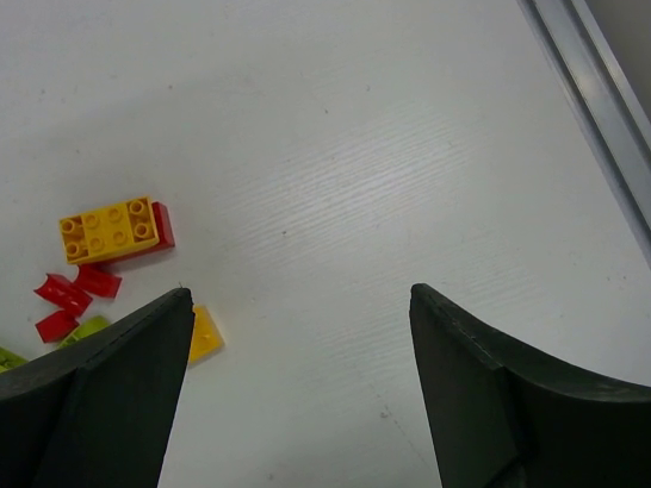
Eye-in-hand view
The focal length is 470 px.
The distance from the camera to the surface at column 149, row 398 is 4 inches.
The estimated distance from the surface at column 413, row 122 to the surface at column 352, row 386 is 8 inches.
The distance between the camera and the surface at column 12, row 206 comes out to 14 inches.
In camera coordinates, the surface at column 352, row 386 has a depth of 13 inches.
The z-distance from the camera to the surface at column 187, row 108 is 14 inches.
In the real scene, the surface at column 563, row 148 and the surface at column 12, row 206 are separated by 17 inches, point to point.
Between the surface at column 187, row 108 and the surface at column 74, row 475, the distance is 13 inches.
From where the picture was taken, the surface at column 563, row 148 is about 14 inches away.
